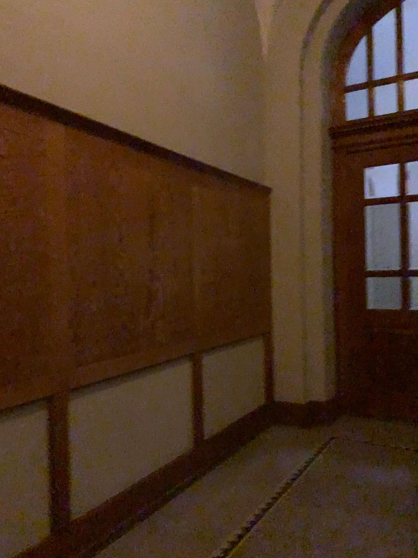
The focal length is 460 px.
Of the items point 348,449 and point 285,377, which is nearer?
point 348,449

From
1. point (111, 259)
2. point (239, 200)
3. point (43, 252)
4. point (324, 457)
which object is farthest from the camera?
point (239, 200)

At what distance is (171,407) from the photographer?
10.4 ft

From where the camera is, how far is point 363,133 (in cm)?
453

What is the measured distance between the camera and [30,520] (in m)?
2.13

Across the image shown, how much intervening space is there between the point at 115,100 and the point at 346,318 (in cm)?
307

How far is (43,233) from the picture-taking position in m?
2.19

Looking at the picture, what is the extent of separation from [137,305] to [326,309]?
246 centimetres

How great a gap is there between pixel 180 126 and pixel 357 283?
239 centimetres

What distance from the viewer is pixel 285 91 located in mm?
4422

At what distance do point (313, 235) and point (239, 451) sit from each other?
207 cm

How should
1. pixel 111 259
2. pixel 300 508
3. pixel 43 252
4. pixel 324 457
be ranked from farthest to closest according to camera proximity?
pixel 324 457 > pixel 300 508 > pixel 111 259 > pixel 43 252

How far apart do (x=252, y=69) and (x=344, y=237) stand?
1837 mm

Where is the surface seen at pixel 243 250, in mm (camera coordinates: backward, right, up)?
(-4125, 318, 198)

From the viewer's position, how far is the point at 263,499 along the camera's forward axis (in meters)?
2.93

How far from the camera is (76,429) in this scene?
7.85 feet

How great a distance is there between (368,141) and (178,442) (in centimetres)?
328

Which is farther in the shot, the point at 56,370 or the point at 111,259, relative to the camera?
the point at 111,259

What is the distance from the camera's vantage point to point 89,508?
96.0 inches

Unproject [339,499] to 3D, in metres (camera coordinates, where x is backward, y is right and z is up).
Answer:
(-2.92, 0.83, -1.42)

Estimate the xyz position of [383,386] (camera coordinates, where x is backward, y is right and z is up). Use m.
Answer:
(-4.42, 1.67, -1.08)

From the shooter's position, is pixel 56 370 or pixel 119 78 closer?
pixel 56 370

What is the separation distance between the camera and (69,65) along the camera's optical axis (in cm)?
240
